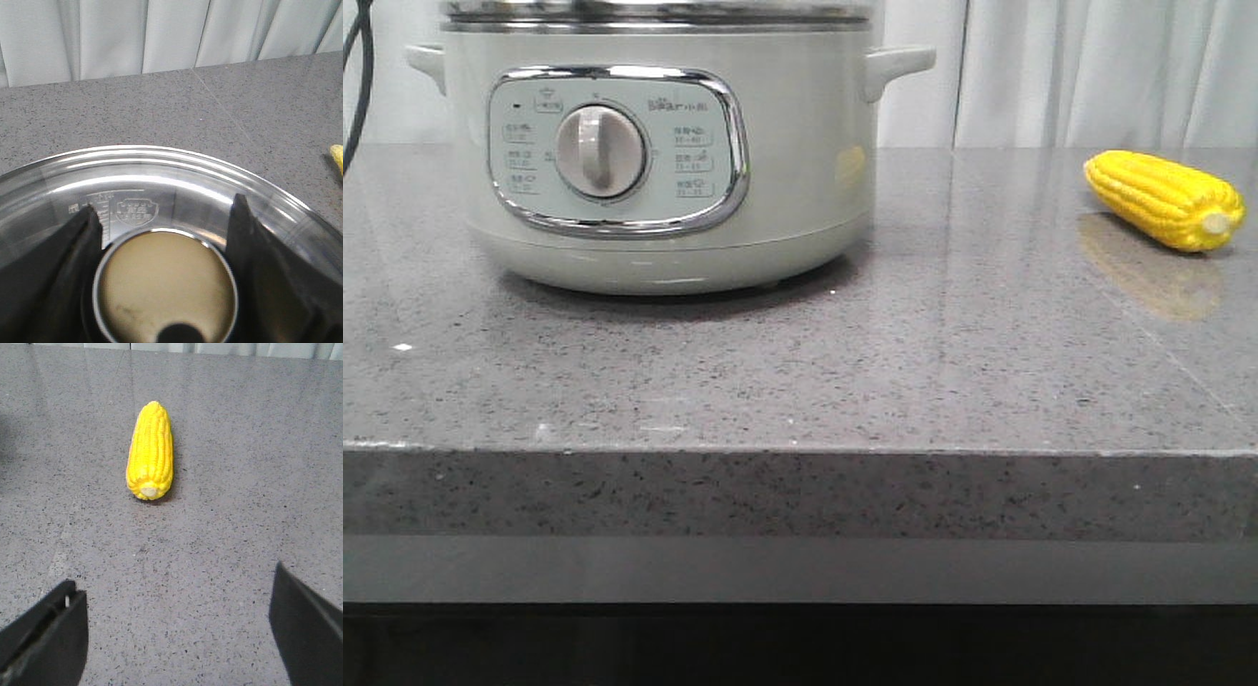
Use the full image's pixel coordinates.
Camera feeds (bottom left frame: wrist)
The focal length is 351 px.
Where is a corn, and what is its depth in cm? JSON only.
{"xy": [151, 450], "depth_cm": 39.0}
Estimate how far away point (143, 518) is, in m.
0.378
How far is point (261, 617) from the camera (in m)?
0.302
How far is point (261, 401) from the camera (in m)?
0.569
